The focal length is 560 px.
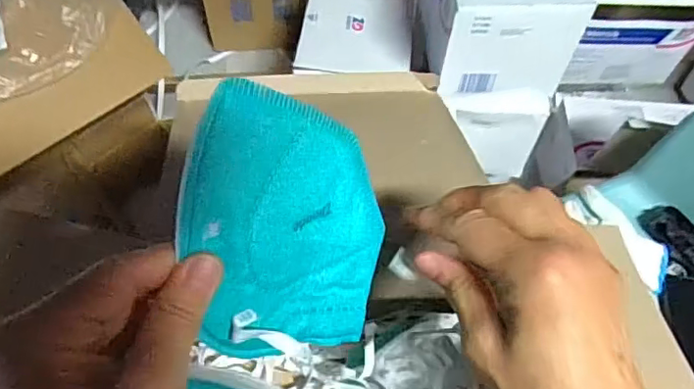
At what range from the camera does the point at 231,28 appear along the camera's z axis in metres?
1.12

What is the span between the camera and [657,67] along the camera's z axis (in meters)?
1.08

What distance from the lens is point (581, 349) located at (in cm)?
23.9

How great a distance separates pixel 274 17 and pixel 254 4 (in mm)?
46

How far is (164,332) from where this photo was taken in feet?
0.70

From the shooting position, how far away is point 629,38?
3.426 feet

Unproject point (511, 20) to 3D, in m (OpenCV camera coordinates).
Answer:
(0.215, -0.229, 0.739)

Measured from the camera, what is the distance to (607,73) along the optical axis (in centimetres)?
111.4

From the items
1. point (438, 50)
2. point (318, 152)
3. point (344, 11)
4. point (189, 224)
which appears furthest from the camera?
point (344, 11)

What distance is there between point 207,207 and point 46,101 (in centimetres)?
58.7

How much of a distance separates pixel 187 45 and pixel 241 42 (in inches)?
5.00

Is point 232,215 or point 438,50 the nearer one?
point 232,215

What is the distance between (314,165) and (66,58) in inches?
21.77

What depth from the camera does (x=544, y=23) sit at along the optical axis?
74.1 centimetres

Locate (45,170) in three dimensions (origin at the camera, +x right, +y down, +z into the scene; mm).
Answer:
(-389, -32, 717)

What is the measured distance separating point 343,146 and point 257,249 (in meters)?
0.06

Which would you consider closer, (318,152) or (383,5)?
(318,152)

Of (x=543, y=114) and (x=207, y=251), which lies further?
(x=543, y=114)

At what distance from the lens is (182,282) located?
0.730ft

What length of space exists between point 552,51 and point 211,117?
673mm

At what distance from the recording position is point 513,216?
0.28m

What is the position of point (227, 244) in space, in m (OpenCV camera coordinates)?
(-0.050, 0.021, 0.234)

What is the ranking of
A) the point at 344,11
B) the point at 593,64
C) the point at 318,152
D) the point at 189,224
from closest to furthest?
the point at 189,224 < the point at 318,152 < the point at 344,11 < the point at 593,64
